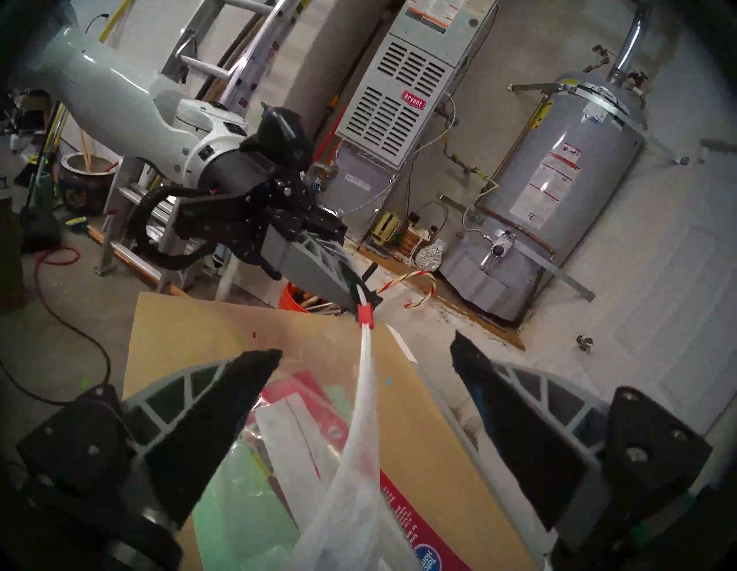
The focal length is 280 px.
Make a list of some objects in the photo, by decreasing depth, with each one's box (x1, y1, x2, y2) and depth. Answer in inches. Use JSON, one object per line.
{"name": "orange bucket", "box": [279, 282, 309, 313], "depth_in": 56.1}
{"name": "gray water heater", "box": [440, 0, 687, 324], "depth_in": 50.1}
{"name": "aluminum ladder", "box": [94, 0, 311, 293], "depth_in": 36.9}

